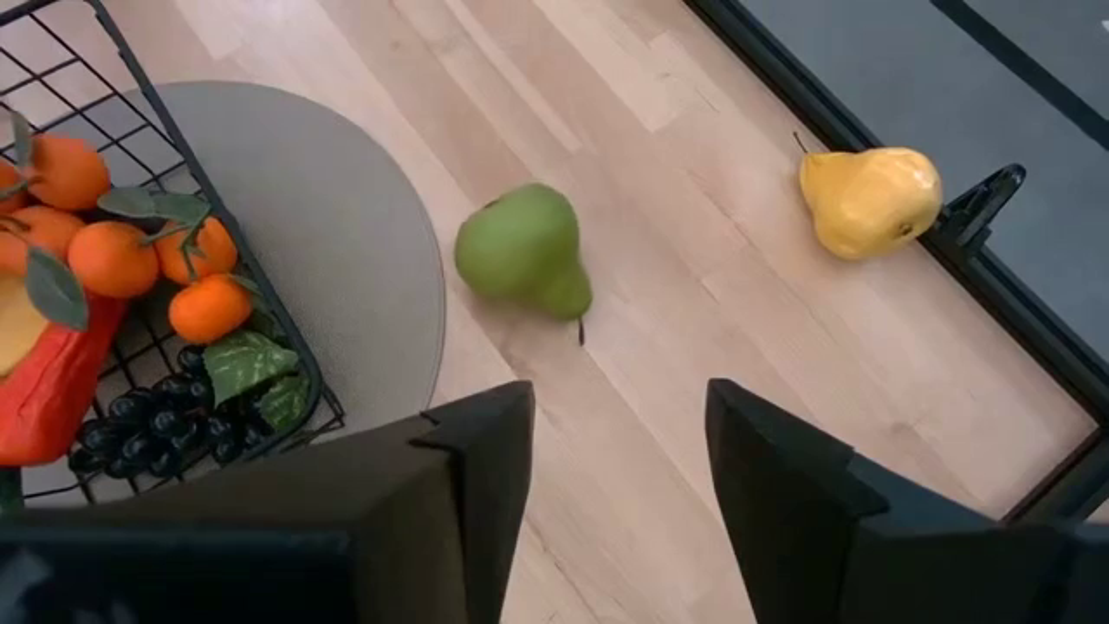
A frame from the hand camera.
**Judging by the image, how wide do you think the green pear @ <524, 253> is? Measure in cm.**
Around 7.8 cm, I'd say.

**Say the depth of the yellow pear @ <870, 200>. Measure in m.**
I'd say 0.352 m.

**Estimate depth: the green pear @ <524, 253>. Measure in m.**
Somewhere near 0.340 m.

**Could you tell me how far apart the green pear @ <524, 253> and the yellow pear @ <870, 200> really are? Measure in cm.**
That's roughly 22.1 cm.

